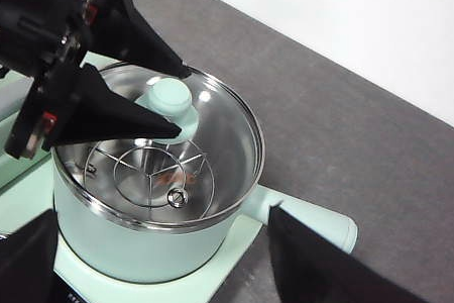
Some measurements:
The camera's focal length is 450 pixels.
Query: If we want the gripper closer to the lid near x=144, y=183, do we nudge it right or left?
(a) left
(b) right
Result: a
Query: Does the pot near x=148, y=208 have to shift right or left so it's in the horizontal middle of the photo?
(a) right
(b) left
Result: a
